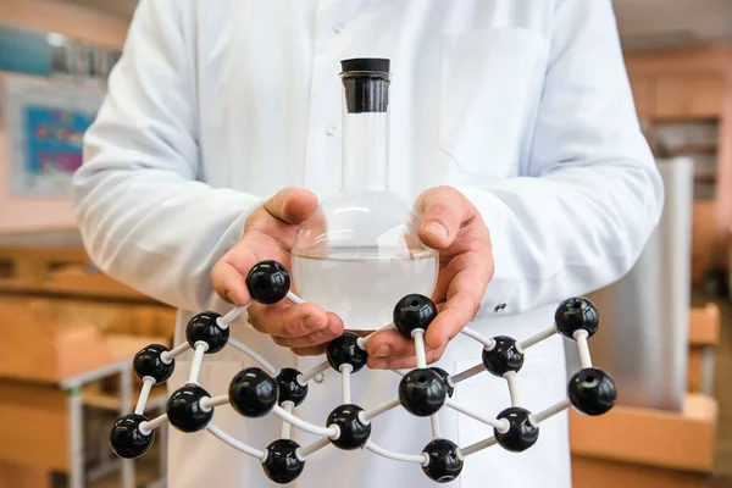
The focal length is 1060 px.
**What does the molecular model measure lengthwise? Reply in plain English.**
The maximum extent of the molecular model is roughly 10.5 inches.

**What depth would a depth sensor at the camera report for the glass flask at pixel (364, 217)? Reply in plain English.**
The z-distance from the camera to the glass flask at pixel (364, 217) is 26.6 inches.

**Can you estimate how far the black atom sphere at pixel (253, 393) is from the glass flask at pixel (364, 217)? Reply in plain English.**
The distance separating the glass flask at pixel (364, 217) and the black atom sphere at pixel (253, 393) is roughly 6.3 inches.

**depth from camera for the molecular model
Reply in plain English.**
The estimated depth of the molecular model from the camera is 25.0 inches.

